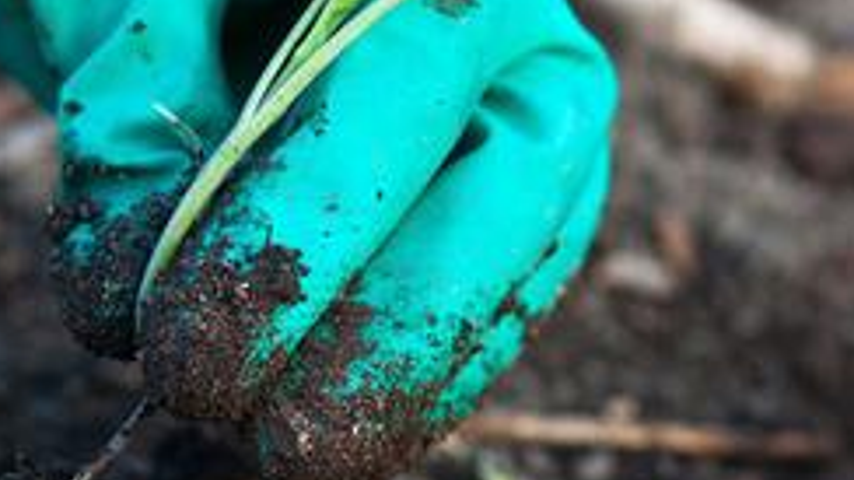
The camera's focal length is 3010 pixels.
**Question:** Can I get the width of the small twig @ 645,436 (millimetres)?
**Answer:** 5

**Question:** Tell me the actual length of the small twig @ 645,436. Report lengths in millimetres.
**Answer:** 59

